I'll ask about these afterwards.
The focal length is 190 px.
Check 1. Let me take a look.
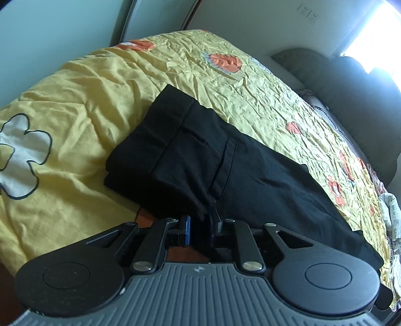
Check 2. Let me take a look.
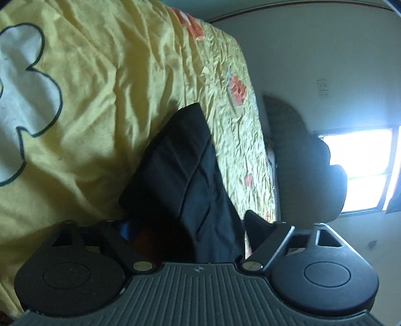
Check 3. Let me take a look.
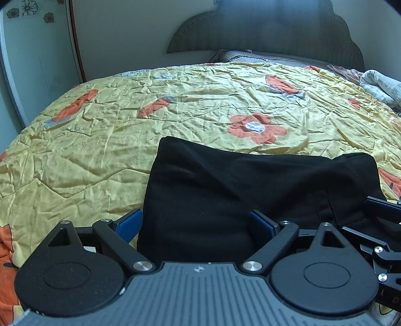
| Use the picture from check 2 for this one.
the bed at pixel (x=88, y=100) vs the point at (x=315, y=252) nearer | the point at (x=315, y=252) |
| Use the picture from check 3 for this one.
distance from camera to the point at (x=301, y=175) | 17 cm |
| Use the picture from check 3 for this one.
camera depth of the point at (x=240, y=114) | 33 cm |
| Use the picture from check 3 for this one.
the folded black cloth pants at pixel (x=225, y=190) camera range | 17 cm |
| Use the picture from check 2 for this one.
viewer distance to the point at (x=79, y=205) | 10 cm |
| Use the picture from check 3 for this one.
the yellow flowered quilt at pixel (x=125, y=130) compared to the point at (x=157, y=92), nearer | the yellow flowered quilt at pixel (x=125, y=130) |
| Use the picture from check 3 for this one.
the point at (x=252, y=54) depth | 110 cm |
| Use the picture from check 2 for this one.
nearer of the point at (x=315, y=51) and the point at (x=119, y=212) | the point at (x=119, y=212) |
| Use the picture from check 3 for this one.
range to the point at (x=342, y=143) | 26 cm |
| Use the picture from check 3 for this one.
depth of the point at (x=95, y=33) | 112 cm |
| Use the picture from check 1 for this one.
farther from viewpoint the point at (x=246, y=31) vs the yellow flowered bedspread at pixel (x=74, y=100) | the point at (x=246, y=31) |
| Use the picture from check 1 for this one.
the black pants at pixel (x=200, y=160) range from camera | 19 cm |
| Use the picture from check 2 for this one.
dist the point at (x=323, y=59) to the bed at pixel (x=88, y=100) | 181 cm |
